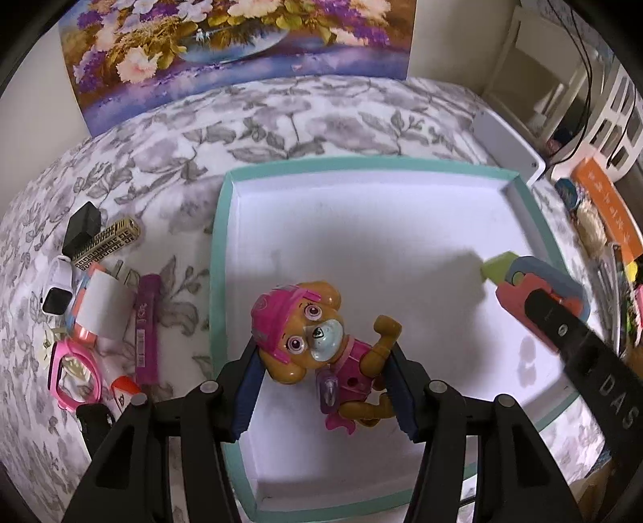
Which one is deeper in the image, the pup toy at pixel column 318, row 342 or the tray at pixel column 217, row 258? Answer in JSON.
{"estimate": "tray"}

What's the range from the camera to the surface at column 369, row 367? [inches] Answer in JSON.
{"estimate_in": 3.9}

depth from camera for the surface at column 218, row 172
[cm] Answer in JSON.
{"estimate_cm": 19.6}

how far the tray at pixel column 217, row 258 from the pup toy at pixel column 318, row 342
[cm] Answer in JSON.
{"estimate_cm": 8.5}

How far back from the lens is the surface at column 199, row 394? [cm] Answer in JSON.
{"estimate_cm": 7.0}

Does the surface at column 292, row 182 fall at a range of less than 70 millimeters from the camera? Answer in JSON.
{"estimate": false}

